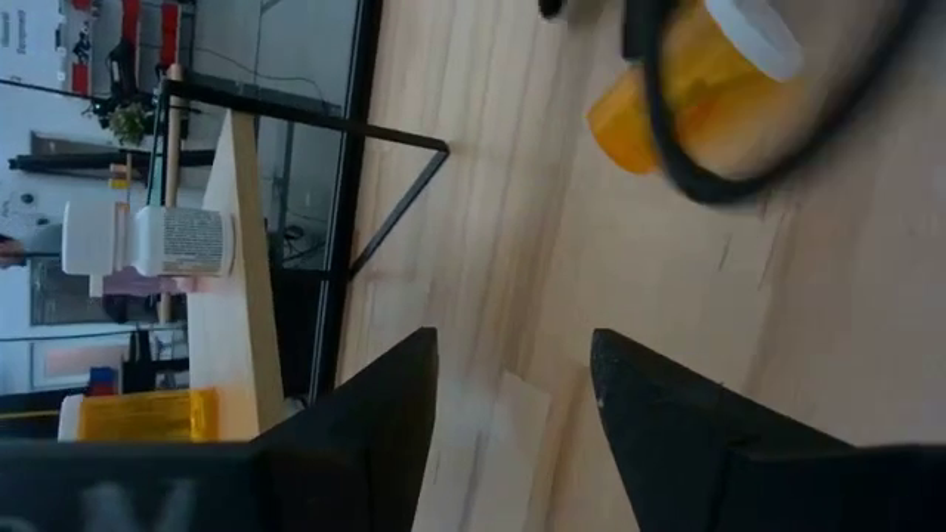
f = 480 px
lateral delta fingertips to the white cap at column 90, row 215
Give it in cm.
left: 18.2 centimetres
Tell me the along-axis distance from the gripper's tips to the white cap at column 90, row 215. Give it in cm.
10.9 centimetres
